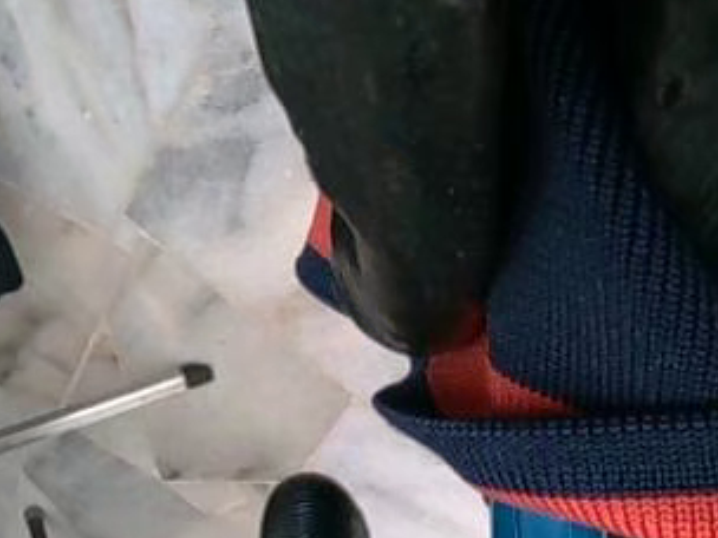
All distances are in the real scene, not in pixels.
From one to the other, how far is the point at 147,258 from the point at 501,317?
103.4 cm

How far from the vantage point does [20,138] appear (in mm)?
1087

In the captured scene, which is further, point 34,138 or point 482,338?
point 34,138

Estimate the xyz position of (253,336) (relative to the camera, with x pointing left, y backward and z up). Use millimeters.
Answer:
(115, -1058, -77)

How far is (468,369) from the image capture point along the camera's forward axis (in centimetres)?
7.9

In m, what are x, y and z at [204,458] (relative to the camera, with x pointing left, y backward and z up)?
(0.190, -1.167, -0.236)

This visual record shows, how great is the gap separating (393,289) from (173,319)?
1.044 m

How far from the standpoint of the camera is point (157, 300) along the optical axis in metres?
1.096

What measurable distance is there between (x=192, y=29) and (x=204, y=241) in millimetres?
218

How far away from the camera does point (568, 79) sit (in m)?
0.062

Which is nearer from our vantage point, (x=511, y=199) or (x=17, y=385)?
(x=511, y=199)

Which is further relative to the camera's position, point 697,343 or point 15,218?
point 15,218

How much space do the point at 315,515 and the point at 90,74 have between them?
3.066 feet

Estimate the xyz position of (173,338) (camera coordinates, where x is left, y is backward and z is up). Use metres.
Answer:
(0.211, -1.108, -0.083)

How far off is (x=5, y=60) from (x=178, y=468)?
0.504 metres

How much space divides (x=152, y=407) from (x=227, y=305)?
19.9 centimetres

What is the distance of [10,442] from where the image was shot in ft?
3.325

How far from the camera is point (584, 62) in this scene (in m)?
0.062

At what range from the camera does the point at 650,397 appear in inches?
2.53

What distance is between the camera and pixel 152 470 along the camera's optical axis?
1214 millimetres

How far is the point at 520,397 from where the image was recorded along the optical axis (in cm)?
7.2
